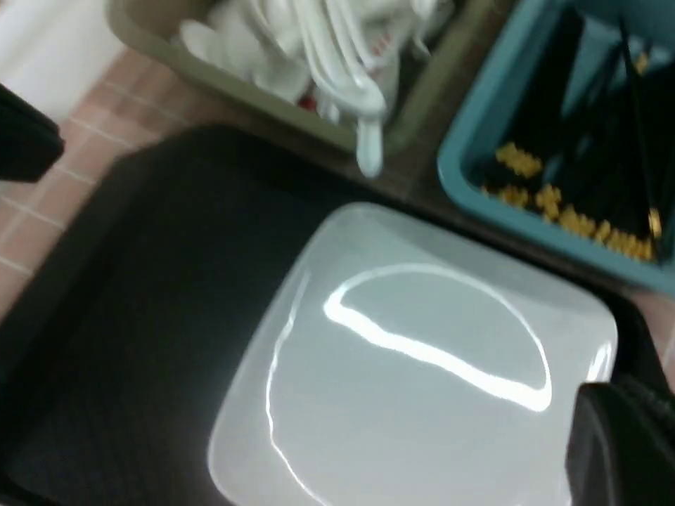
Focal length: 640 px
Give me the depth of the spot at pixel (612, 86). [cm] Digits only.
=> 53.7
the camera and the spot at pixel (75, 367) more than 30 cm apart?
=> Yes
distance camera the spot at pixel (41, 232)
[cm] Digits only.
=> 47.0
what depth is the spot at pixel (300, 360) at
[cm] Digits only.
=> 45.2
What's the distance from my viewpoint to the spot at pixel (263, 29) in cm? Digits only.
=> 46.0
